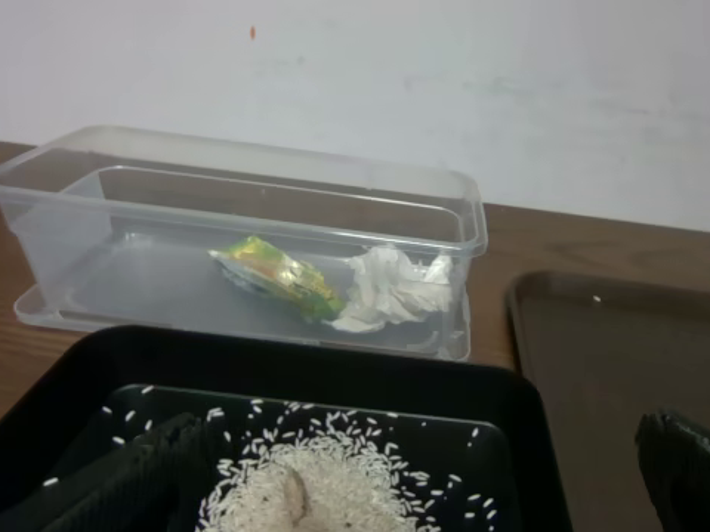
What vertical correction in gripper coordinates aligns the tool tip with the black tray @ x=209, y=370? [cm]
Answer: down: 11.8
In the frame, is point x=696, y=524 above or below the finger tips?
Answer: Below
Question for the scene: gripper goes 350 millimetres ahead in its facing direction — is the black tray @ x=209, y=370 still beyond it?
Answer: Nope
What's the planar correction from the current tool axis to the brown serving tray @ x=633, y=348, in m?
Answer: right: 0.176, down: 0.164
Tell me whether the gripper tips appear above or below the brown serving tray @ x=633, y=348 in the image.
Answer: Below
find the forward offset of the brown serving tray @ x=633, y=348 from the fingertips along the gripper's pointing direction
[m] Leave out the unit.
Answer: 0.258
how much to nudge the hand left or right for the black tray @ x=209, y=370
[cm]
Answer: left: 13.3
